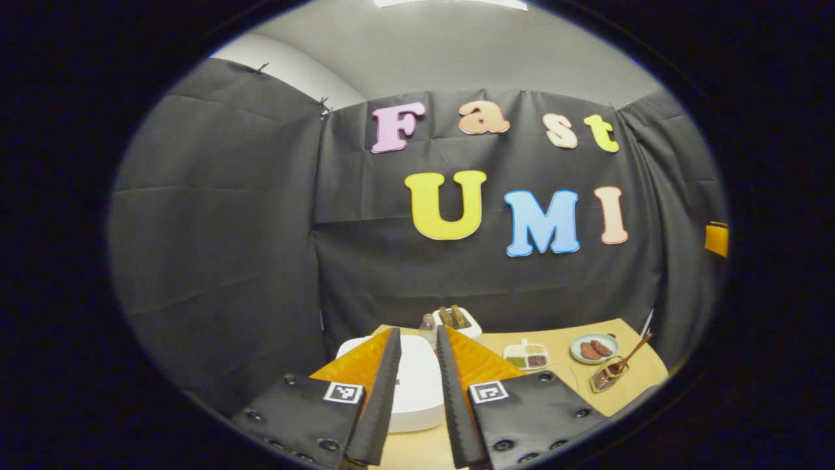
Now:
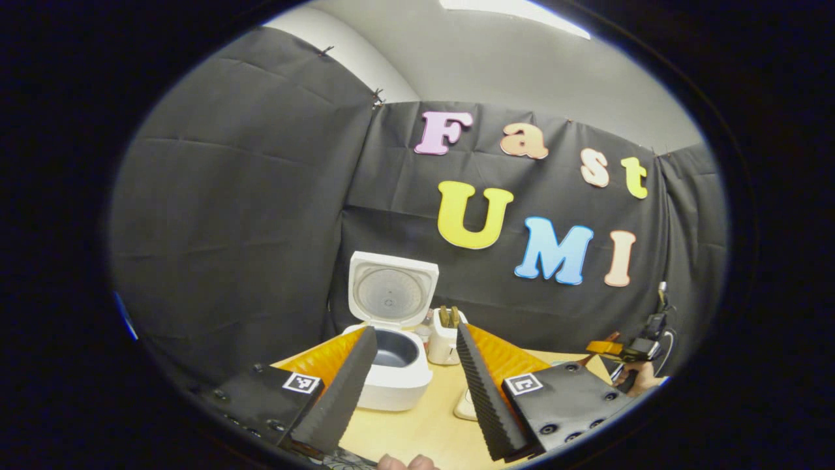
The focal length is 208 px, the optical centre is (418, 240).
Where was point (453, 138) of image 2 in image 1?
[408, 130]
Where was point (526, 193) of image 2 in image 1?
[497, 169]
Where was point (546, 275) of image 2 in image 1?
[541, 249]
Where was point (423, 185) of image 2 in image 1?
[389, 184]
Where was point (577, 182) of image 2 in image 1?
[546, 147]
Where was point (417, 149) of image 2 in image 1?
[374, 149]
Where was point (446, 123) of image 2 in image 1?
[398, 117]
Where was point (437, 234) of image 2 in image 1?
[416, 233]
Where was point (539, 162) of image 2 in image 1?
[502, 136]
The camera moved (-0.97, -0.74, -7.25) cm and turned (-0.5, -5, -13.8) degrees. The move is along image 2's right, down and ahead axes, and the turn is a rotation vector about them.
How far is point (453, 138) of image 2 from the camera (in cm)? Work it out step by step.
In image 1: (408, 130)
Lens distortion: too large to triangulate
Depth ≈ 104.6 cm
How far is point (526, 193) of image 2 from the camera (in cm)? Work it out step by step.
In image 1: (497, 169)
Lens distortion: too large to triangulate
Depth ≈ 88.9 cm
